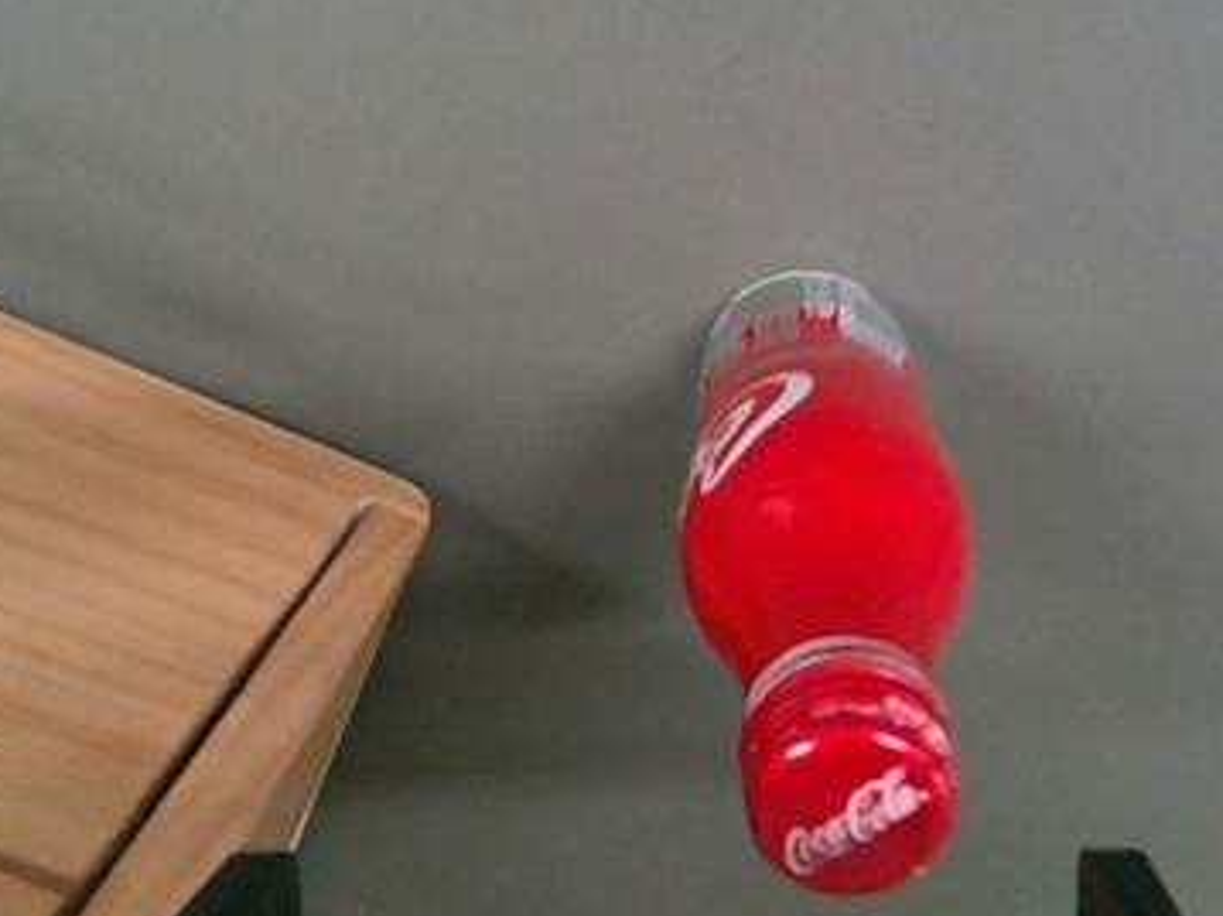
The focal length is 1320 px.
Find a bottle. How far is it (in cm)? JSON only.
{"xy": [821, 507], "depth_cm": 21.5}
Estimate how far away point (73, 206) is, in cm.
31.7
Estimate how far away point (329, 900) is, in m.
0.391
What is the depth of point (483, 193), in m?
0.318
